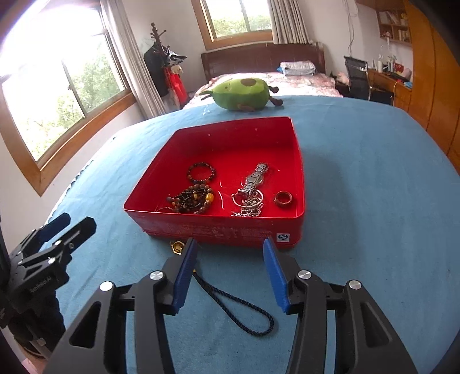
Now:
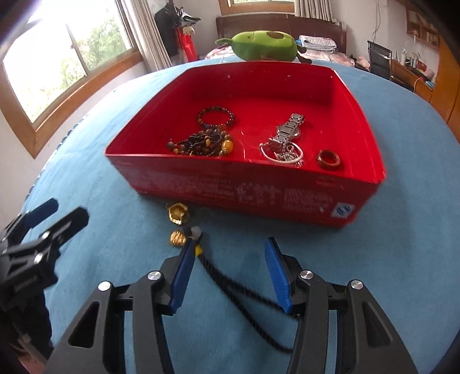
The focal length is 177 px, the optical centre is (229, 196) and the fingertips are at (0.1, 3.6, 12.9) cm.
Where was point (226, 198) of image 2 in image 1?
[207, 236]
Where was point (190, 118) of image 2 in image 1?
[182, 173]
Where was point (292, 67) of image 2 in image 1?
[258, 121]
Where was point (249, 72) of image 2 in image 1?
[225, 130]
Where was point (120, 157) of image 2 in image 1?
[135, 212]
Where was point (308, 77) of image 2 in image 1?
[271, 128]
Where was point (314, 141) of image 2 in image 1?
[274, 185]
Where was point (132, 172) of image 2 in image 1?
[144, 222]
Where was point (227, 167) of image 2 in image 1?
[208, 218]
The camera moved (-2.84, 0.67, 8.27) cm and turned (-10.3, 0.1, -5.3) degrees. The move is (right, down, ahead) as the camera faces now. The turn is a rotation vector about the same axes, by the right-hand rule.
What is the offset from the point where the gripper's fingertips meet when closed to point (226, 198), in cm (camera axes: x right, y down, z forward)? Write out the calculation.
In image 1: (207, 236)
Lens distortion: small
With the camera's turn undone = (207, 236) rotated by (10.3, -0.1, 5.3) degrees = (205, 201)
Shift in x = 205 - 226 = -21 px
Pixels from centre = 205 - 229 = -24 px
Depth = (focal length × move right - pixels from centre × move ahead) / shift = (177 × (-2.84) - (-24) × 8.27) / (-21) = (-502.68 - (-198.48)) / (-21) = -304.2 / (-21) = 14.5 cm
Right of the camera = (x - centre x) × depth / focal length = (226 - 229) × 14.5 / 177 = -0.2 cm
Down from the camera = (y - centre y) × depth / focal length = (198 - 196) × 14.5 / 177 = 0.2 cm
From the fingertips = (right, down, depth) - fingertips = (-0.2, 0.2, 14.5) - (0.1, 3.6, 12.9) = (-0.3, -3.4, 1.6) cm
Would closing now pinch that exact spot? no
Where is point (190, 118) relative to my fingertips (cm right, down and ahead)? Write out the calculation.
In image 1: (182, 173)
Lens distortion: too large to triangulate
Estimated depth ≈ 26.4 cm
Right of the camera ≈ -6.3 cm
Down from the camera ≈ -12.7 cm
From the fingertips = (right, down, depth) - fingertips = (-6.3, -12.7, 26.4) - (0.1, 3.6, 12.9) = (-6.4, -16.3, 13.5) cm
Would closing now pinch that exact spot? no
